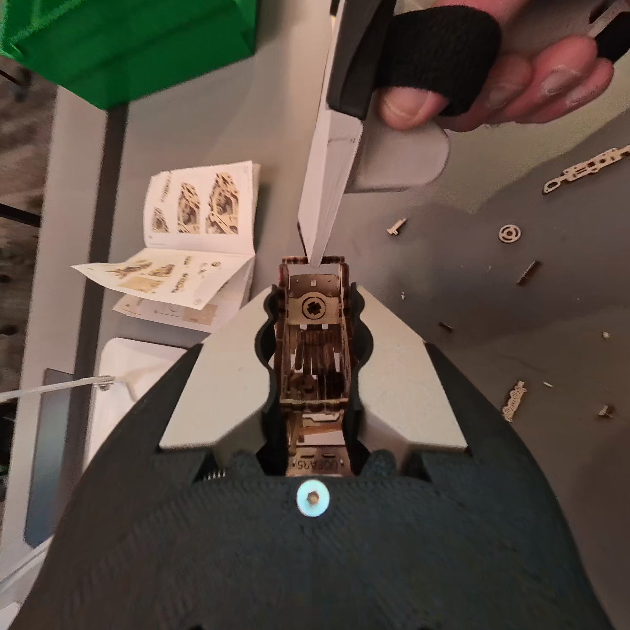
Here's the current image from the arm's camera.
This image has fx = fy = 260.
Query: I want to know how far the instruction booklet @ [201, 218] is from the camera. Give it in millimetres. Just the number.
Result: 287
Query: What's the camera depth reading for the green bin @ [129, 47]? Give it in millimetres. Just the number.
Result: 286
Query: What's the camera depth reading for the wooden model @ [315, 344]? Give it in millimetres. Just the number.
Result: 142
